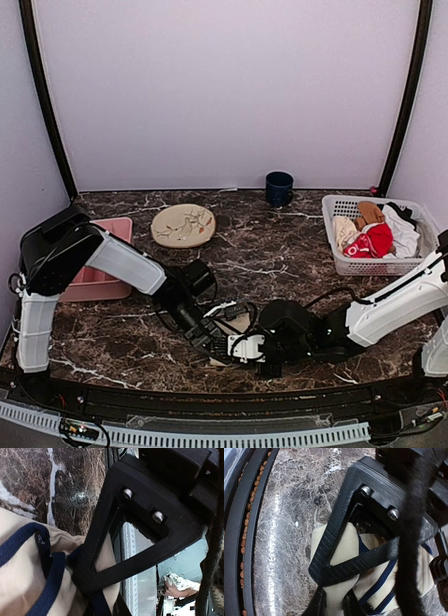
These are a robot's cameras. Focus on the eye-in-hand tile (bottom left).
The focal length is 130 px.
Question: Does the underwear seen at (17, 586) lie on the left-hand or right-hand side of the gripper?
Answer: left

